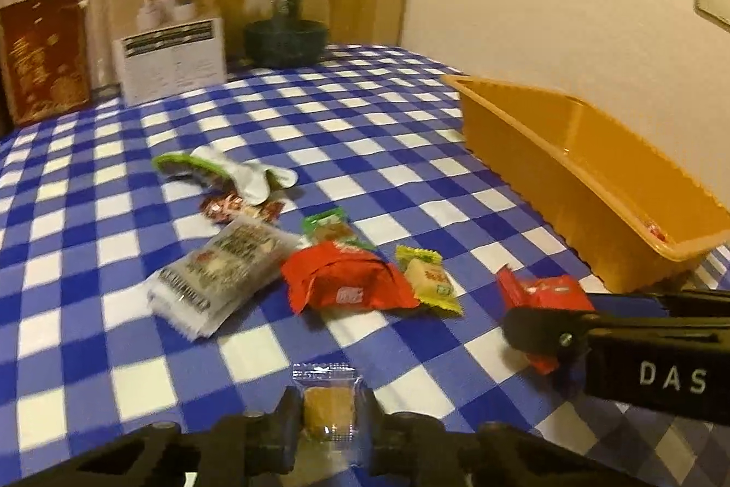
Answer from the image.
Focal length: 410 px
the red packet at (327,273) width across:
31 millimetres
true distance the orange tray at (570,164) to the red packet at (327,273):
176 millimetres
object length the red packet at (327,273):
60 millimetres
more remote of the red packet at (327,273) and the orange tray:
the orange tray
